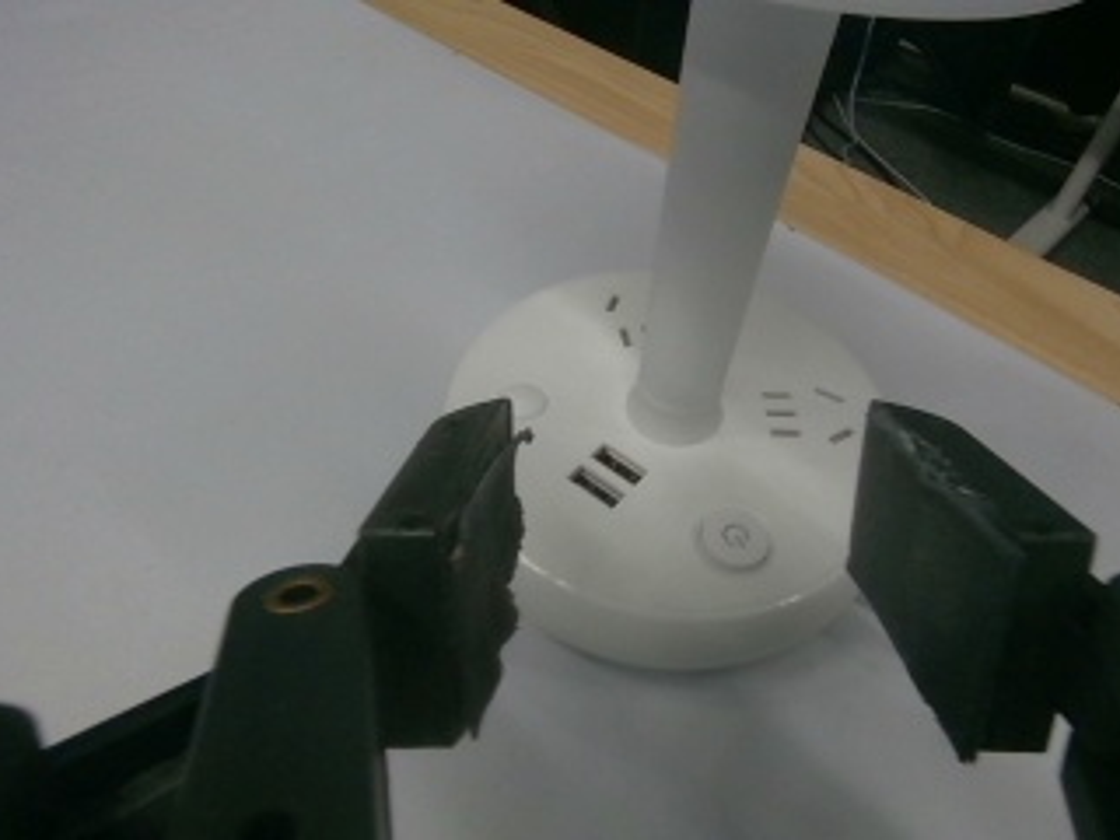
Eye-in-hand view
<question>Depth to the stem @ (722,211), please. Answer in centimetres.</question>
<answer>13.8</answer>
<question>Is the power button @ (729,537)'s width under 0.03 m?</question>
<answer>Yes</answer>
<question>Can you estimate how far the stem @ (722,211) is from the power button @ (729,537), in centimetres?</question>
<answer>7.1</answer>
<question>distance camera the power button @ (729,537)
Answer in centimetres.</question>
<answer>16.9</answer>
